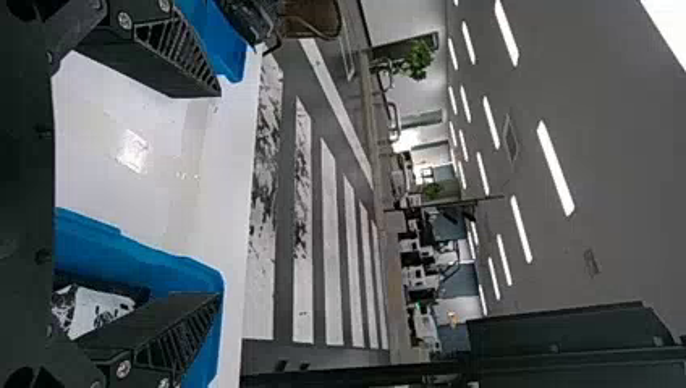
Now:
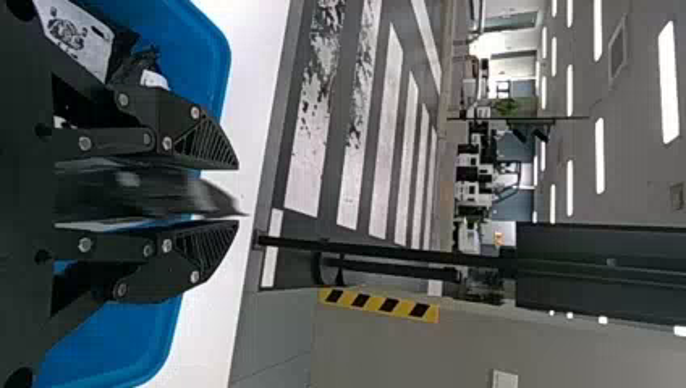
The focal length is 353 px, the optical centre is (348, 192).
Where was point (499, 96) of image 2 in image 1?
[425, 181]
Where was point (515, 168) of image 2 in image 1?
[453, 246]
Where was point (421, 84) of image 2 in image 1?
[355, 184]
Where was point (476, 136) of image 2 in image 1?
[412, 222]
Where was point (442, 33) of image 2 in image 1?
[366, 135]
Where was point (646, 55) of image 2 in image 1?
[532, 145]
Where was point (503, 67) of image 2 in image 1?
[424, 156]
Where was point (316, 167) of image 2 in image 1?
[267, 287]
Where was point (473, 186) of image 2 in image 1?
[418, 270]
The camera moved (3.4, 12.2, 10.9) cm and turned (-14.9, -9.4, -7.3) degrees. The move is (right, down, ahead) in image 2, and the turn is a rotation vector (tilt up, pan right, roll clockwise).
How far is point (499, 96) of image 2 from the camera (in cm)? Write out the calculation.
In image 1: (425, 181)
Lens distortion: small
Corrected for the turn = (425, 181) rotated by (14.9, 9.4, 7.3) degrees = (500, 98)
Disparity in y = 98 - 96 = 2 px, too small to triangulate
Depth ~ 974.8 cm
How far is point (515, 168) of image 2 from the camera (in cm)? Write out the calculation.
In image 1: (453, 246)
Lens distortion: small
Corrected for the turn = (453, 246) rotated by (14.9, 9.4, 7.3) degrees = (516, 172)
Disparity in y = 172 - 168 = 4 px, too small to triangulate
Depth ~ 1060.7 cm
